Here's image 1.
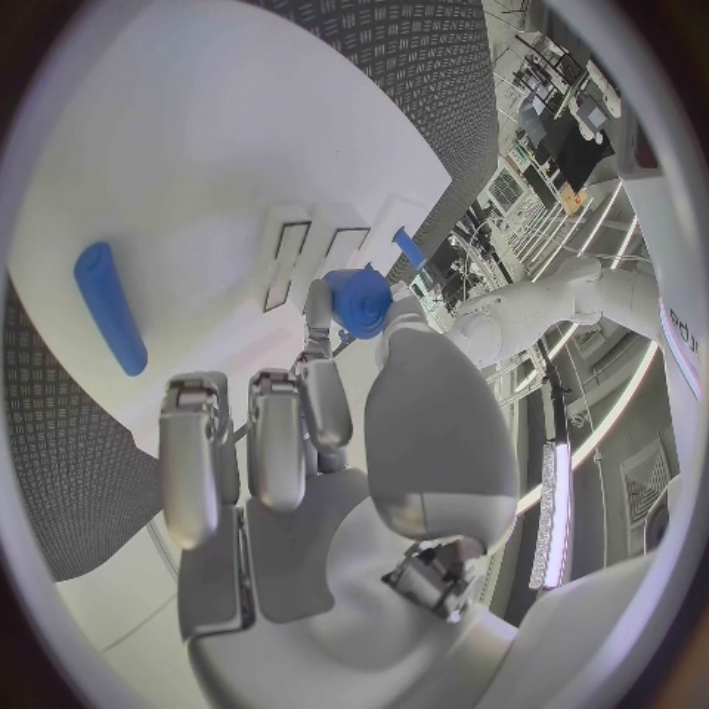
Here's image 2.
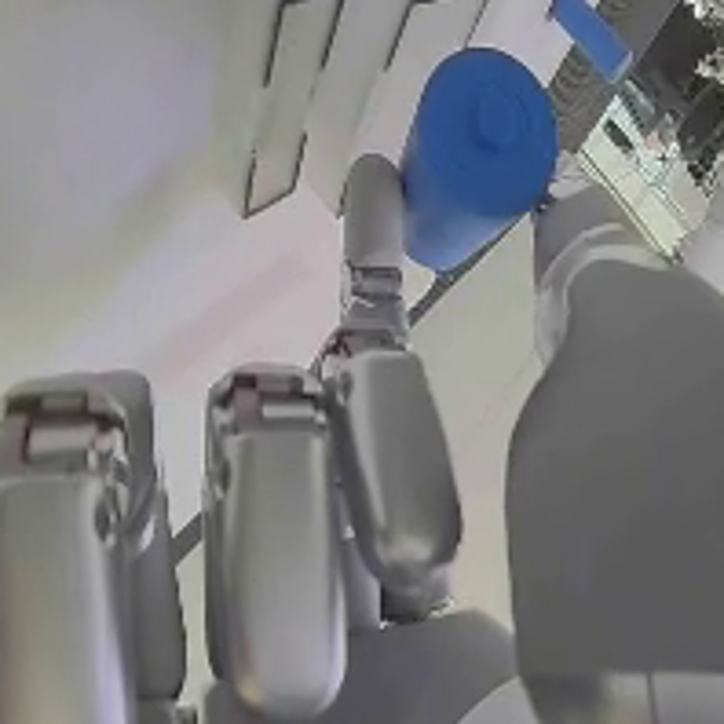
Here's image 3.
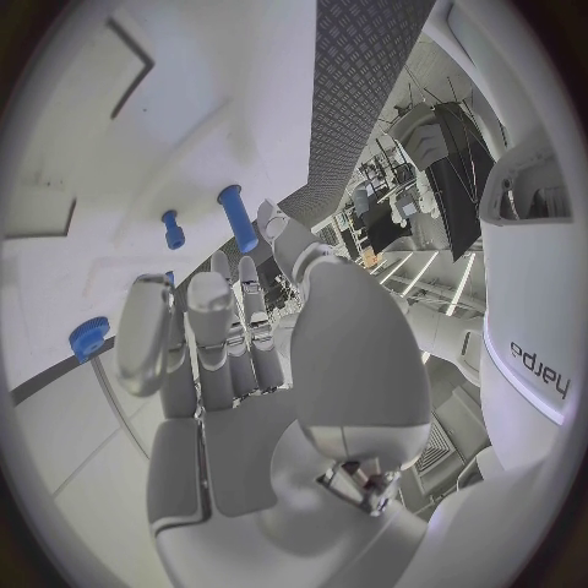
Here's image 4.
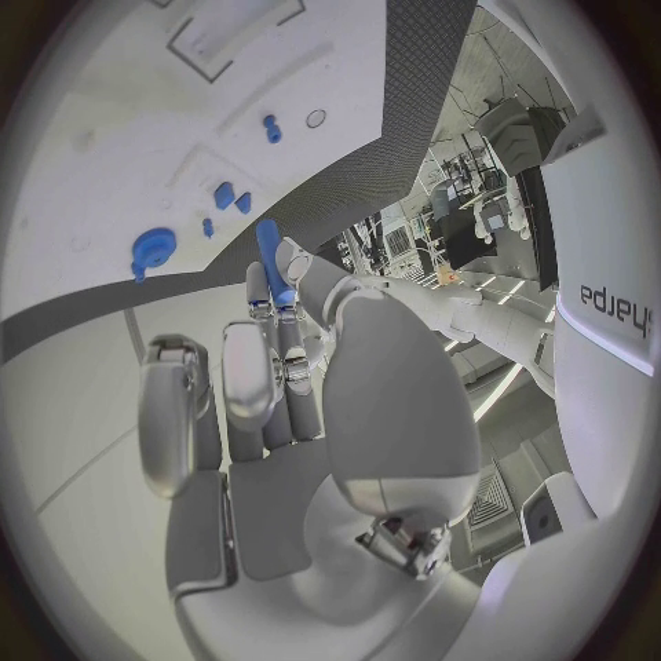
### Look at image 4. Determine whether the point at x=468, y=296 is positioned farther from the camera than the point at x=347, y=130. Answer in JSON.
{"value": true}

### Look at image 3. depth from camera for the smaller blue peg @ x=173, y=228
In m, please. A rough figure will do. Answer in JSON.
{"value_m": 0.09}

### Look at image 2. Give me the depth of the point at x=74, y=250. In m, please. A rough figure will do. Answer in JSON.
{"value_m": 0.11}

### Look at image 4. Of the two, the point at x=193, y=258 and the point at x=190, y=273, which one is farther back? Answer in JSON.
{"value": "point at x=190, y=273"}

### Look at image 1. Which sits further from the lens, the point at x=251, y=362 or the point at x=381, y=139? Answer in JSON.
{"value": "point at x=251, y=362"}

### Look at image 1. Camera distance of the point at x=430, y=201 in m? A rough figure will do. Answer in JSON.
{"value_m": 0.23}

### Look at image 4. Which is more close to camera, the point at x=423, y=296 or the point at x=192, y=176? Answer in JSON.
{"value": "point at x=192, y=176"}

